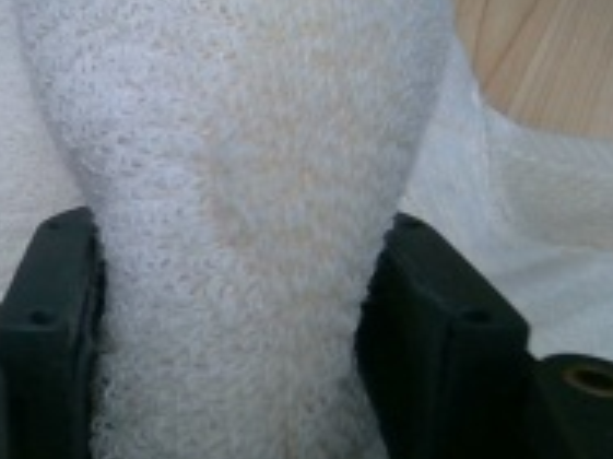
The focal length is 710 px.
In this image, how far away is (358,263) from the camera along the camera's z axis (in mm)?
90

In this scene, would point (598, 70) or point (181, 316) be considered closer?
point (181, 316)

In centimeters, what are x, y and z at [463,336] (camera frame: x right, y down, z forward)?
(1.6, 1.1, 7.9)

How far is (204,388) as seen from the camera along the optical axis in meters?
0.082

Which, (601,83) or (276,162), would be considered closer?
(276,162)

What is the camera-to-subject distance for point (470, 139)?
213 mm

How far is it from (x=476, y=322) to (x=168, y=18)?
0.049m

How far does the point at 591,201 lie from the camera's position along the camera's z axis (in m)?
0.209

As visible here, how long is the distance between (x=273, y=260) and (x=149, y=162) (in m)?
0.019

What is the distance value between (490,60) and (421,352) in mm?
163

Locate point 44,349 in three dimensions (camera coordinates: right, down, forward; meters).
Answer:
(-0.027, 0.013, 0.070)

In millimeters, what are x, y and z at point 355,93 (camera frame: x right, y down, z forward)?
(6, -16, 89)

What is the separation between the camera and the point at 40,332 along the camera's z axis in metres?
0.070

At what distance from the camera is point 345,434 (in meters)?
0.087

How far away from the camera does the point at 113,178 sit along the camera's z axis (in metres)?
0.085

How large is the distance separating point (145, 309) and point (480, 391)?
0.038 metres

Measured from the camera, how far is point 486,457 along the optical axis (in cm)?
8.3

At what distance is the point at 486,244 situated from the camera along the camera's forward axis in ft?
0.673

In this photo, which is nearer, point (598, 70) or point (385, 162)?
point (385, 162)

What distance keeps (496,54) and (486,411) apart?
16.8 cm

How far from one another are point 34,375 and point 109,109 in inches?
1.30
